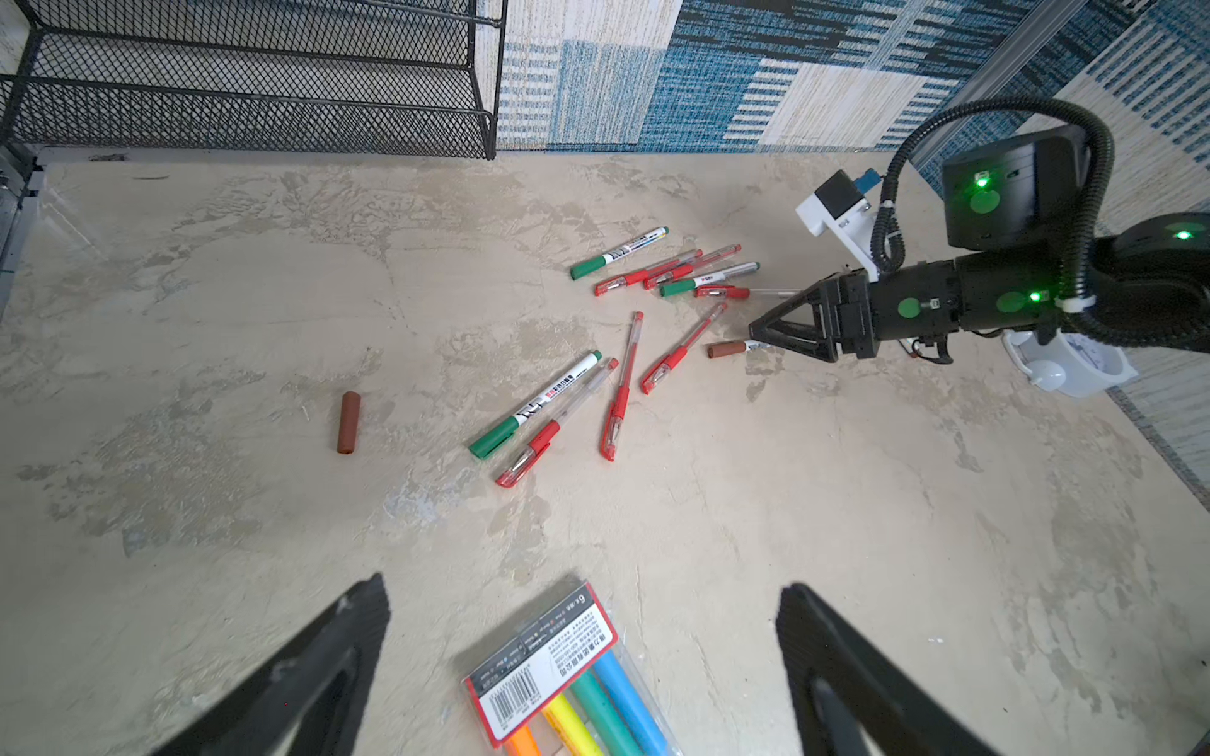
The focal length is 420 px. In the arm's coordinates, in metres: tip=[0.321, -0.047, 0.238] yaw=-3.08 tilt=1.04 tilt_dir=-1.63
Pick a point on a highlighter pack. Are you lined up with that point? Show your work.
Highlighter pack: pixel (561, 697)
Spot straight below the gripper: (507, 637)
Gap right in the picture ≈ 0.034 m
Gap up in the picture ≈ -0.030 m
Picture right, in the arm's axes = (cos(yaw), sin(yaw)) = (cos(-3.08), sin(-3.08)) = (-0.998, -0.062)
Picture up, in the arm's axes = (-sin(yaw), cos(yaw)) = (0.062, -0.998)
Move = gap right · picture right + gap up · picture up = 0.034 · (-0.998, -0.062) + (-0.030) · (0.062, -0.998) = (-0.036, 0.028) m
New position = tip + move = (0.321, -0.047) + (-0.036, 0.028) = (0.285, -0.019) m
Length of the move = √((-0.036)² + 0.028²) = 0.046 m
Lined up (within 0.02 m)? 0.046 ≥ 0.02, so no
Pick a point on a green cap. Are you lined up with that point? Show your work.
Green cap: pixel (678, 287)
Spot straight below the gripper: (507, 637)
Gap right in the picture ≈ 0.154 m
Gap up in the picture ≈ 0.296 m
Picture right, in the arm's axes = (cos(yaw), sin(yaw)) = (cos(-3.08), sin(-3.08)) = (-0.998, -0.062)
Picture up, in the arm's axes = (-sin(yaw), cos(yaw)) = (0.062, -0.998)
Move = gap right · picture right + gap up · picture up = 0.154 · (-0.998, -0.062) + 0.296 · (0.062, -0.998) = (-0.135, -0.305) m
New position = tip + move = (0.321, -0.047) + (-0.135, -0.305) = (0.186, -0.352) m
Length of the move = √((-0.135)² + (-0.305)²) = 0.334 m
Lined up (within 0.02 m)? 0.334 ≥ 0.02, so no
